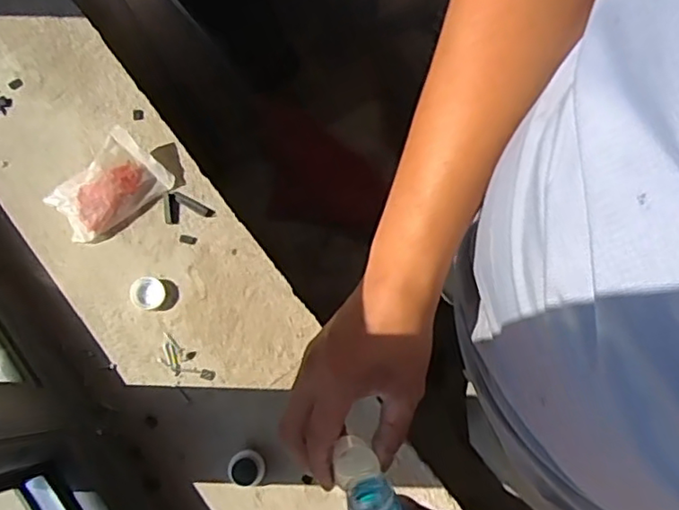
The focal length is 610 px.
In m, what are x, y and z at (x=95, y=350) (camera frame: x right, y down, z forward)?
(-0.233, 0.091, 0.584)

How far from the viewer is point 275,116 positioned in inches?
53.72

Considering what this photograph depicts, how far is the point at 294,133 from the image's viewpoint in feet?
4.53

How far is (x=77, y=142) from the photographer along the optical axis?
0.62 m

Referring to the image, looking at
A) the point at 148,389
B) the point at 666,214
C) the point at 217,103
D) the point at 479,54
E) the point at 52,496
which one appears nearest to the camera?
the point at 666,214

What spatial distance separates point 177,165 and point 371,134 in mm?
862

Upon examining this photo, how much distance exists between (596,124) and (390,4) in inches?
53.12

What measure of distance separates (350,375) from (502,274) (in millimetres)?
124

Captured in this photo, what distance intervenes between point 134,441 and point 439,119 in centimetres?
39.7

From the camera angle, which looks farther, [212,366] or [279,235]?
[279,235]

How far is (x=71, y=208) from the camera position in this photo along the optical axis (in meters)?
0.59

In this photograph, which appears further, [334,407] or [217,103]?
[217,103]

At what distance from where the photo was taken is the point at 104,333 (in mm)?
585

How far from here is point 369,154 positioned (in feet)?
4.71

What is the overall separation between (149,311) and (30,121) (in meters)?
0.23

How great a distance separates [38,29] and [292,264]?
34.57 inches

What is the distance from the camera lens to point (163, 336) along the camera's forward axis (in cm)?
58.9

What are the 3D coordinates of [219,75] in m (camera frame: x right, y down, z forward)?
(-0.260, -0.388, 1.323)

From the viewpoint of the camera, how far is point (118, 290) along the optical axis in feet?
1.94

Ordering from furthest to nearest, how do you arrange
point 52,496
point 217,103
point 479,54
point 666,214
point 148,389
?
point 217,103 > point 148,389 > point 52,496 > point 479,54 > point 666,214

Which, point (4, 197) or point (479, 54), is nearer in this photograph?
point (479, 54)

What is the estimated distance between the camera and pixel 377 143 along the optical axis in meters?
1.43

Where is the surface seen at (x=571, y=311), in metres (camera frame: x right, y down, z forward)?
(0.092, 0.022, 0.243)
